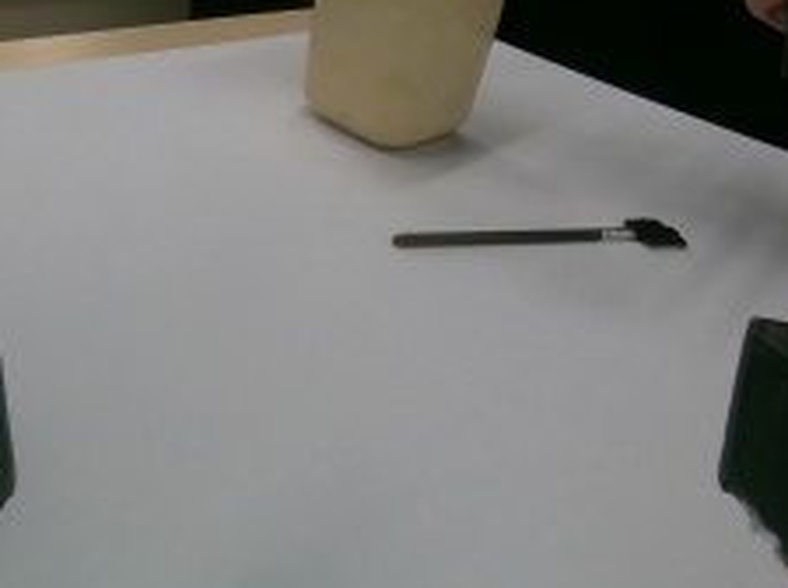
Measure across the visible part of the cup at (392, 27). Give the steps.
Real span ≈ 10.0 cm
Endpoints: (312, 7), (488, 52)
Span in the image = √((488 − 312)² + (52 − 7)²) = 182 px
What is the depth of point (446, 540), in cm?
21.2
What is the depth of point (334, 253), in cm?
32.9
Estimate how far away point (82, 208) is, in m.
0.33
